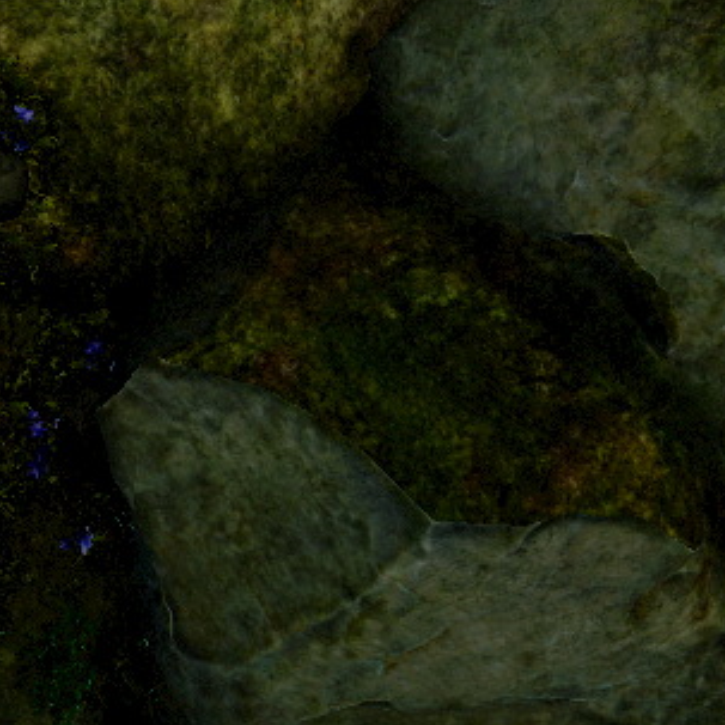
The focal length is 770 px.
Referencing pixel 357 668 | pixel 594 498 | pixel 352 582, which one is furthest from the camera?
pixel 357 668

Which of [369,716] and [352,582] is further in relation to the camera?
[369,716]

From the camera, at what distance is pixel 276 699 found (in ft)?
16.4

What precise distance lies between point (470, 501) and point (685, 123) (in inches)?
90.0

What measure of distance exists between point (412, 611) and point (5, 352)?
264cm

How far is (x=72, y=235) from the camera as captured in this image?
4.44 meters

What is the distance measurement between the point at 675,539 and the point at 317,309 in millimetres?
2151

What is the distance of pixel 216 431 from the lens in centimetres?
428

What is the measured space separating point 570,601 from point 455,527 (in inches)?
37.5

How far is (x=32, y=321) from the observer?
4.28 meters

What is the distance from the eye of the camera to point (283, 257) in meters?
4.56

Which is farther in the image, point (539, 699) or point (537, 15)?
point (539, 699)

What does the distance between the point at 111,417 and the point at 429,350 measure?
1879 mm

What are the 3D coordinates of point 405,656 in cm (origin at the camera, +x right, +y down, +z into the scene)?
(20, 162, 463)

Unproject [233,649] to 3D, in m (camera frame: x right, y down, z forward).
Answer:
(-0.83, 1.73, 4.89)

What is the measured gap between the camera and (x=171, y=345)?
4.16m

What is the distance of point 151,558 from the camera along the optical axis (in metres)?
4.87

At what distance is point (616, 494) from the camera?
4.04m

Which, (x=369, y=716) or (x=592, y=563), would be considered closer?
(x=592, y=563)

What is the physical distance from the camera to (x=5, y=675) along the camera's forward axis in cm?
440

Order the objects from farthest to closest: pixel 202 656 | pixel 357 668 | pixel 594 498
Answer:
1. pixel 202 656
2. pixel 357 668
3. pixel 594 498

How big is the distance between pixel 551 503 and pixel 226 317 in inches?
75.5

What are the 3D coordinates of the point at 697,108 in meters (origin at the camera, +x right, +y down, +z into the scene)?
(1.73, -1.36, 4.15)
